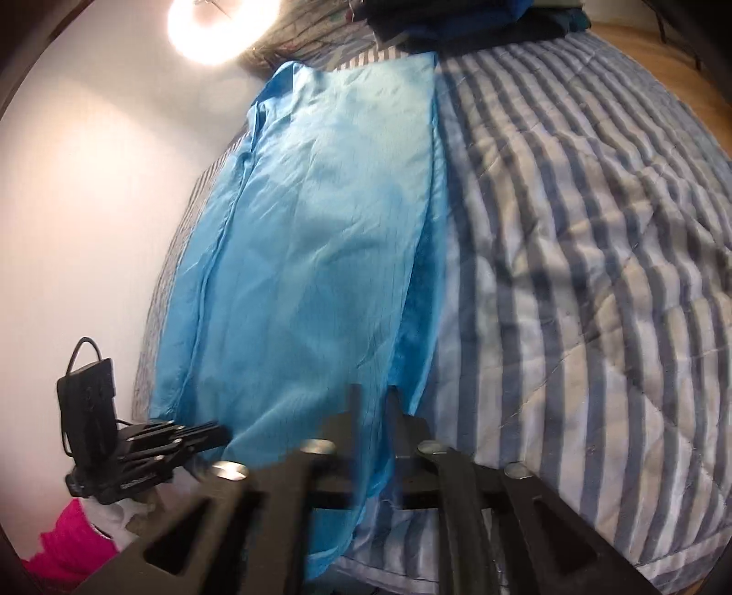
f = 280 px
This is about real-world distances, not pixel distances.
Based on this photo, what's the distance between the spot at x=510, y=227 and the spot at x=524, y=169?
About 0.048 meters

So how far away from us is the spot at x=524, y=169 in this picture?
About 0.146 meters

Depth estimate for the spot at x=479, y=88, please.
About 0.199 meters

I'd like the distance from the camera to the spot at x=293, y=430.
About 0.180 meters

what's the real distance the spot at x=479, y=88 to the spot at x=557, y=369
About 0.277 meters

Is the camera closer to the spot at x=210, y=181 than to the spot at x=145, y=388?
No

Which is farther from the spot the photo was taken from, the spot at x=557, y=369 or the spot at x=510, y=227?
The spot at x=510, y=227

